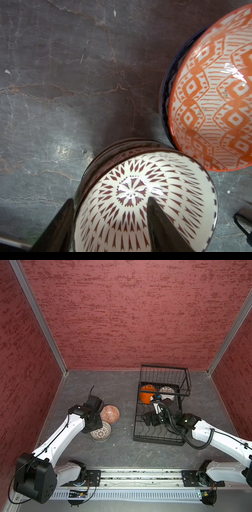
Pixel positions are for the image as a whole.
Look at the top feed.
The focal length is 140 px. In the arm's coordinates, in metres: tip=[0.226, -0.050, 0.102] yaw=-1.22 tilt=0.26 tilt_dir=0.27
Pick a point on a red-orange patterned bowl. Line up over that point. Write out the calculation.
Red-orange patterned bowl: pixel (238, 87)
Spot straight below the gripper: (108, 173)
Offset right in the image: about 0.133 m
Offset up in the image: about 0.074 m
Image right, in the arm's axes = (cos(yaw), sin(yaw)) = (cos(-1.22), sin(-1.22)) = (0.344, -0.939)
Image up, in the arm's axes = (-sin(yaw), cos(yaw)) = (0.939, 0.344)
Move = offset right * image right + offset up * image up = 0.133 * (0.344, -0.939) + 0.074 * (0.939, 0.344) = (0.115, -0.099) m
New position = tip + move = (0.226, -0.050) + (0.115, -0.099) = (0.341, -0.149) m
Distance to move = sqrt(0.115^2 + (-0.099)^2) = 0.152 m
Lined up to begin with (within 0.02 m)? 0.152 >= 0.02, so no
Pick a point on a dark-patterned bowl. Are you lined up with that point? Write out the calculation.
Dark-patterned bowl: pixel (179, 189)
Spot straight below the gripper: (108, 173)
Offset right in the image: about 0.069 m
Offset up in the image: about -0.018 m
Image right, in the arm's axes = (cos(yaw), sin(yaw)) = (cos(-1.22), sin(-1.22)) = (0.344, -0.939)
Image up, in the arm's axes = (-sin(yaw), cos(yaw)) = (0.939, 0.344)
Move = offset right * image right + offset up * image up = 0.069 * (0.344, -0.939) + (-0.018) * (0.939, 0.344) = (0.007, -0.071) m
New position = tip + move = (0.226, -0.050) + (0.007, -0.071) = (0.233, -0.121) m
Distance to move = sqrt(0.007^2 + (-0.071)^2) = 0.071 m
Lined up (within 0.02 m)? 0.071 >= 0.02, so no
